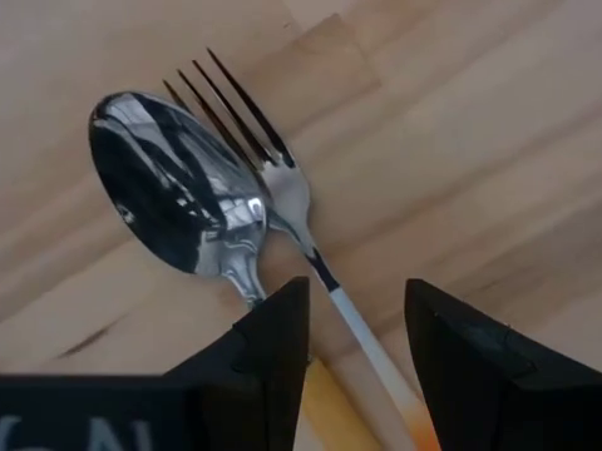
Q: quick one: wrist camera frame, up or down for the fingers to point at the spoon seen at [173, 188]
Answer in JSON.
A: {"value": "up"}
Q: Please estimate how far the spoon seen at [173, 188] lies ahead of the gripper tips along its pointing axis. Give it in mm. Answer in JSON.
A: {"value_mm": 14}
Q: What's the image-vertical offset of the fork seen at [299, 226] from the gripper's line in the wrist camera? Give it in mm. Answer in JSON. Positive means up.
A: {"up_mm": 16}
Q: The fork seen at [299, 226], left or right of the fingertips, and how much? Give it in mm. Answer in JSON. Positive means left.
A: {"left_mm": 18}
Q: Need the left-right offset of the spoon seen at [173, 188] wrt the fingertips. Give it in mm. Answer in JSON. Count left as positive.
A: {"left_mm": 53}
